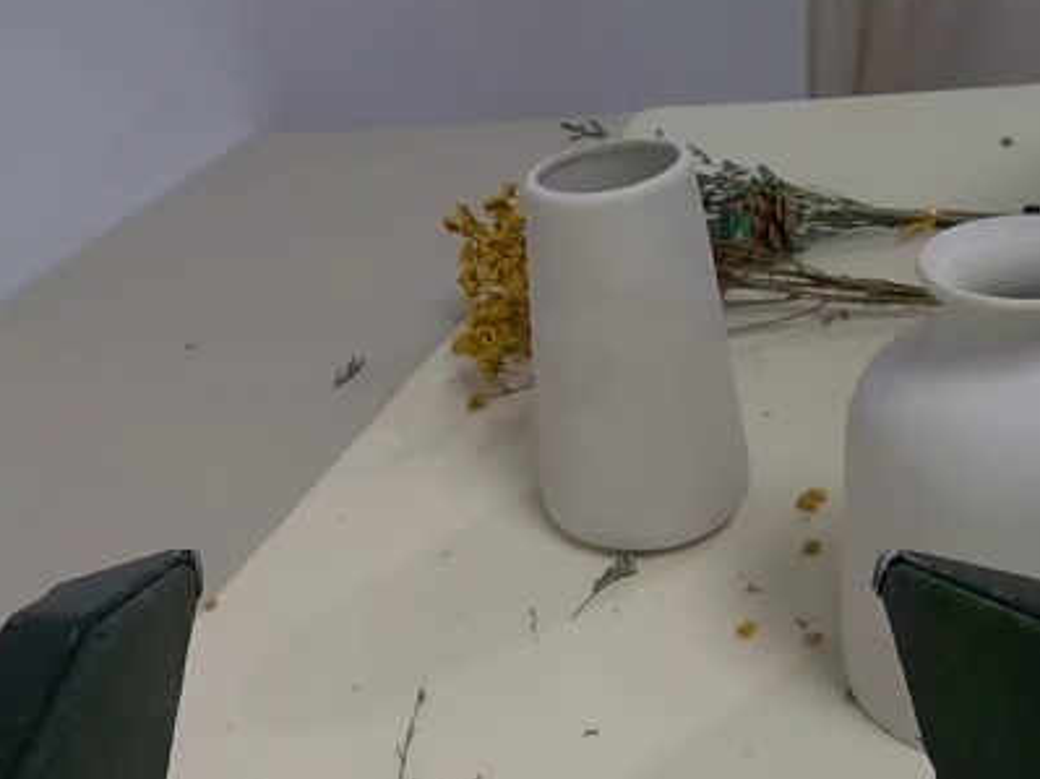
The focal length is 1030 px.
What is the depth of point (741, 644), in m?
0.337
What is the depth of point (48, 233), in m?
0.792
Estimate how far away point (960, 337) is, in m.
0.236
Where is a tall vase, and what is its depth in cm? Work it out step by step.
Position in the image: (634, 410)
Endpoints: (626, 140), (647, 549)
Span in pixels = sqrt((647 - 626)^2 + (549 - 140)^2) = 410 px
True span: about 14.3 cm
Distance from the camera = focal length * true span / span in pixels = 1030 * 14.3 / 410 = 35.9 cm
